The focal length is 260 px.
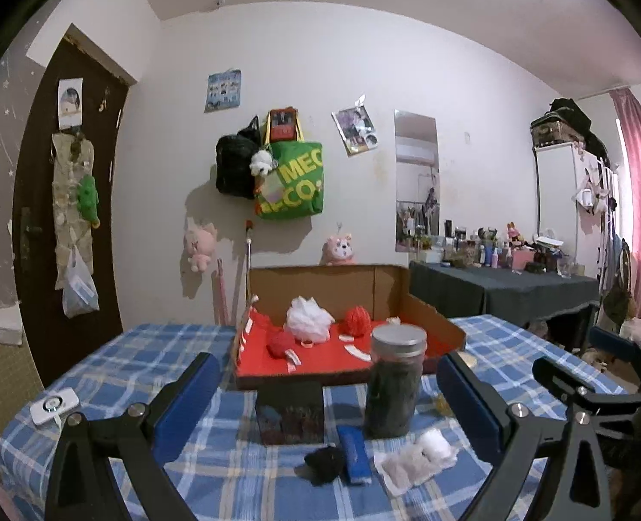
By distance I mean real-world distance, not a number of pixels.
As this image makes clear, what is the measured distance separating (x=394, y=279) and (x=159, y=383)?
0.533m

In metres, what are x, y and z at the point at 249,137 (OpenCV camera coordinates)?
(-0.369, -0.645, 1.233)

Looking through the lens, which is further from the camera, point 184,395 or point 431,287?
point 431,287

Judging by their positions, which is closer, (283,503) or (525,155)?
(283,503)

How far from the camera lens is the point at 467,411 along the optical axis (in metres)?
0.071

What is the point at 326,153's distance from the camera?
1.376 metres

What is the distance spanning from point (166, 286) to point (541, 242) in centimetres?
249.6

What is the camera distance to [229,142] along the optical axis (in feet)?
3.532

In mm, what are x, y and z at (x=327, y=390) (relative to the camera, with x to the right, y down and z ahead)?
(9, 176, 326)

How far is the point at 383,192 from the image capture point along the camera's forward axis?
4.718 ft

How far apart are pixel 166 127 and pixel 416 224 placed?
1629mm

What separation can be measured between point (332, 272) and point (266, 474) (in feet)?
1.453

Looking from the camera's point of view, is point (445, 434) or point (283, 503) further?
point (445, 434)

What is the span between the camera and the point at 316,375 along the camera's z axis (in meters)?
0.325

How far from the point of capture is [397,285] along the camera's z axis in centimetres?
60.9

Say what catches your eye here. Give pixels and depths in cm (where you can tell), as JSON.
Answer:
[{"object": "metal lid", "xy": [399, 337], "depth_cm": 23.7}, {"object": "white mesh puff", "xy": [308, 318]}, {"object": "black box", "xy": [290, 413], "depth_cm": 22.4}, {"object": "cotton ball", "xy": [417, 458], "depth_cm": 19.6}, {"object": "red floor", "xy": [327, 359], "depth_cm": 43.2}]

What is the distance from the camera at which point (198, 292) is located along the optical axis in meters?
1.390

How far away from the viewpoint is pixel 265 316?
568 mm
